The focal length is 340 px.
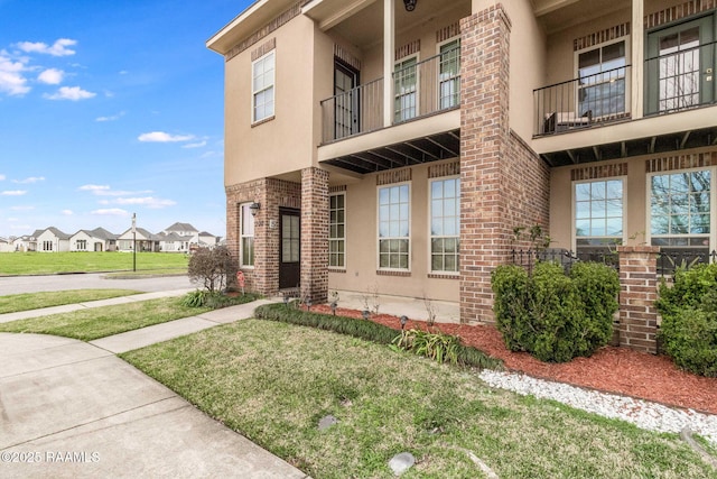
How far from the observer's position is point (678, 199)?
6.54m

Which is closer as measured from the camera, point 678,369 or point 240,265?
point 678,369

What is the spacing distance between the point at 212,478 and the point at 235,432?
584mm

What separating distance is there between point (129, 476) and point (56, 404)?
5.83ft

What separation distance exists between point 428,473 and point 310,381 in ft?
5.74

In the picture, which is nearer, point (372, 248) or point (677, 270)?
point (677, 270)

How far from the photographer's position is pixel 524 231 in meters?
6.31

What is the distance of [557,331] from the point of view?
13.0ft

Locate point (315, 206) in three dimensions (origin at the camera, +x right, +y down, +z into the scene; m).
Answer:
(-1.02, -0.77, 7.98)

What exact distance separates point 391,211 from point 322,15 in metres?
4.92

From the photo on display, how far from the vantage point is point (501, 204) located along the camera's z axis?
5336 millimetres

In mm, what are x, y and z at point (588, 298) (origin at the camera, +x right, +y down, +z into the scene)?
(2755, 710, 4023)

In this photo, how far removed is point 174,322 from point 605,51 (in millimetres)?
10580

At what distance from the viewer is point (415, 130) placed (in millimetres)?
6477

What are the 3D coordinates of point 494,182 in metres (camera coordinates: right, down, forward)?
(2.14, -0.90, 5.29)

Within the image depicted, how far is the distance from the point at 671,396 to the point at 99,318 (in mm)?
9059

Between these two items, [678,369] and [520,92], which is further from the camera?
[520,92]

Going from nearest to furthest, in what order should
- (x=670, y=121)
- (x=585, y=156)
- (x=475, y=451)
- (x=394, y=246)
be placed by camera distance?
(x=475, y=451)
(x=670, y=121)
(x=585, y=156)
(x=394, y=246)

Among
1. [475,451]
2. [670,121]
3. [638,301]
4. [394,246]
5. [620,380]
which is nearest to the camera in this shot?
[475,451]

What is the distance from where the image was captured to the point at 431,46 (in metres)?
8.27

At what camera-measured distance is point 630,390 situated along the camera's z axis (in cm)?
328

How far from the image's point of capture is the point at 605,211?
718 cm

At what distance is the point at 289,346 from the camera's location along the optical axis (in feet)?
15.9
